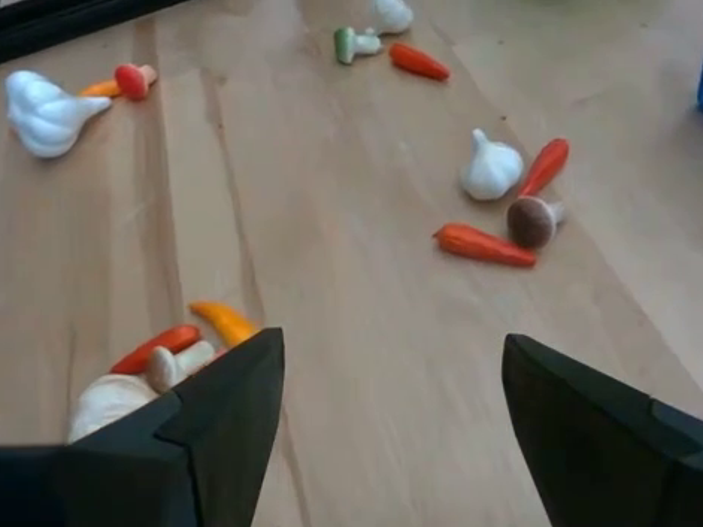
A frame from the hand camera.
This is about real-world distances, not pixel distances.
What's the distance between the spot at pixel (161, 78) and the spot at pixel (84, 381)?
about 27.8 centimetres
How far does the camera sit from the spot at pixel (84, 381)?
about 27.4 centimetres
closer one? the spot at pixel (414, 259) / the spot at pixel (191, 173)
the spot at pixel (414, 259)
How far is the spot at pixel (63, 29) from me, looking through this camera?
about 48.9 centimetres
Calculate the distance from the spot at pixel (115, 44) to the spot at pixel (63, 29).
about 6.6 centimetres
Which object lies further away from the lens, the spot at pixel (488, 296) or the spot at pixel (161, 78)?
the spot at pixel (161, 78)
